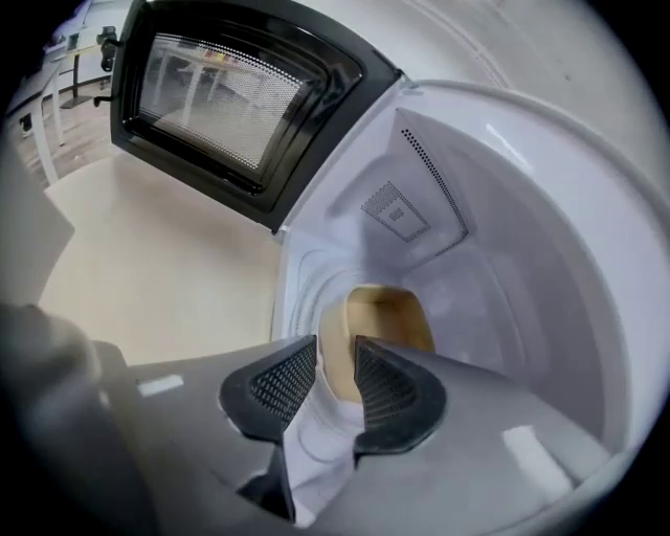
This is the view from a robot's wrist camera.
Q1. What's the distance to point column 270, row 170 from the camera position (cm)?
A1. Around 17.4 centimeters.

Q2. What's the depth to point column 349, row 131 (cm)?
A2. Around 14.2 centimeters.

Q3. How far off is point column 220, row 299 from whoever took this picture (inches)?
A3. Around 6.8 inches.

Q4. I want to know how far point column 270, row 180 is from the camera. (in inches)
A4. Around 7.1 inches.

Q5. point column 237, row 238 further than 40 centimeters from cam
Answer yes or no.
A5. No.

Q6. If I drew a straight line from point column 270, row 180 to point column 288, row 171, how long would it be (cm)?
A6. Around 2.9 centimeters.

